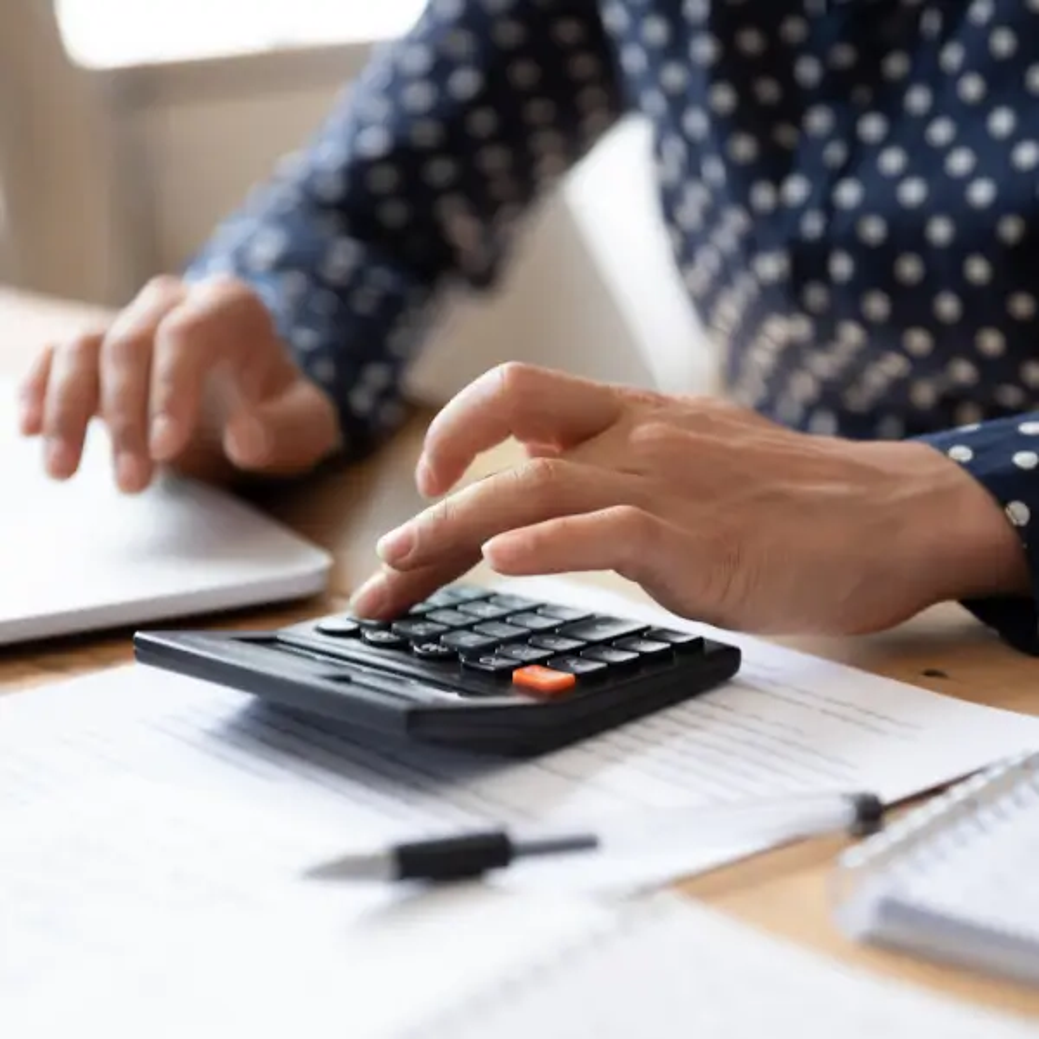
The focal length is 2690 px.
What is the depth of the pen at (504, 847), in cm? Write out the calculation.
Opposite edges: (307, 876), (884, 808)
Actual span across the view: about 14.3 cm
Apparent span = sqrt((884 - 307)^2 + (876 - 808)^2) = 581 px
Distance from the camera = focal length * actual span / apparent span = 2690 * 14.3 / 581 = 66.2 cm
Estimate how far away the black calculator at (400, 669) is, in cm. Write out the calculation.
Opposite edges: (136, 635), (675, 704)
Actual span across the view: about 15.1 cm
Apparent span = sqrt((675 - 136)^2 + (704 - 635)^2) = 543 px
Distance from the camera = focal length * actual span / apparent span = 2690 * 15.1 / 543 = 74.8 cm
